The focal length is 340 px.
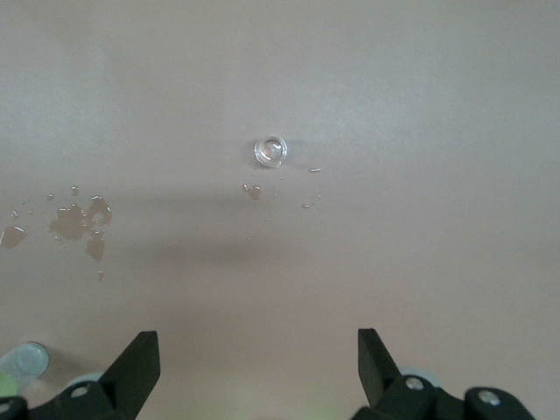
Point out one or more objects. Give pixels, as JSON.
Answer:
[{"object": "glass", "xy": [270, 150]}]

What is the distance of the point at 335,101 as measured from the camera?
58.1cm

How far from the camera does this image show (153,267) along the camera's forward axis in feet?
2.083

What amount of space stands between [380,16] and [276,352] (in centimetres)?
63.4

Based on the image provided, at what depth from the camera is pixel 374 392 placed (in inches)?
5.15

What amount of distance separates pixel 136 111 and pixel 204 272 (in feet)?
1.023

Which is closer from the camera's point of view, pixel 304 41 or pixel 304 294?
pixel 304 41

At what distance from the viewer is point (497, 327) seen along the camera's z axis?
25.59 inches

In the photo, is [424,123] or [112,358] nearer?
[424,123]

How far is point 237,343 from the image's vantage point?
66.1cm

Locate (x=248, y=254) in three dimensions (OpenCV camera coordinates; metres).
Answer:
(-0.063, 0.079, 0.630)

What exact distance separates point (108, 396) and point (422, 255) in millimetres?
606

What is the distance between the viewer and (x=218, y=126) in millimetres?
589

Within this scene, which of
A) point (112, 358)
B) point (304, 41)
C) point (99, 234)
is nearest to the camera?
point (304, 41)

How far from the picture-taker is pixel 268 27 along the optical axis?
1.837 feet

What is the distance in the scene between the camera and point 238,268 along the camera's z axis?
24.96 inches

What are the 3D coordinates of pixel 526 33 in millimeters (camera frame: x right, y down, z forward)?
(408, -297, 561)

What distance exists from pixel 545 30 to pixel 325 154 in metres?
0.415
